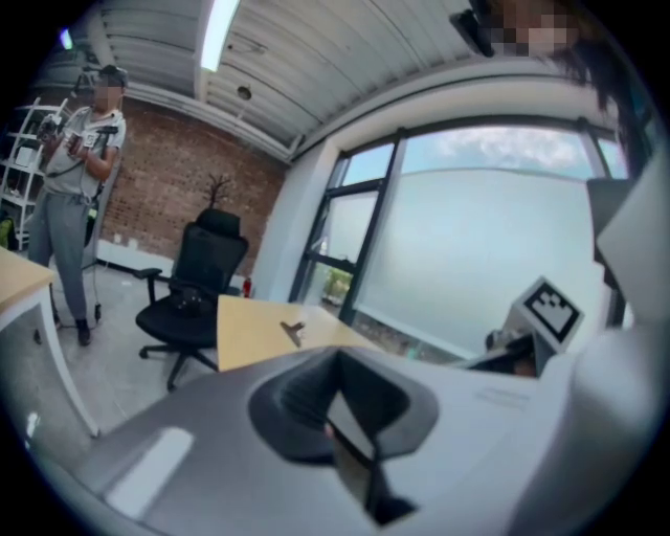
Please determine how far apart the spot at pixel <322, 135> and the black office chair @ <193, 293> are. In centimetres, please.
242.7 centimeters
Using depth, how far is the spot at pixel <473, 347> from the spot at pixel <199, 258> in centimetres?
190.6 centimeters
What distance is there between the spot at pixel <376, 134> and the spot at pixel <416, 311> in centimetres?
193.8 centimeters
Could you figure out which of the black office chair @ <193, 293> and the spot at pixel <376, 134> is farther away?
The spot at pixel <376, 134>
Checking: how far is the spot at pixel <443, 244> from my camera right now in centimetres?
95.7 centimeters
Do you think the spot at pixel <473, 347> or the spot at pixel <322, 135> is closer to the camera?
The spot at pixel <473, 347>
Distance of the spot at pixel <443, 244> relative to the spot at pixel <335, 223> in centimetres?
124.7 centimeters
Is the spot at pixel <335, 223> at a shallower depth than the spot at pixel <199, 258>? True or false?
False
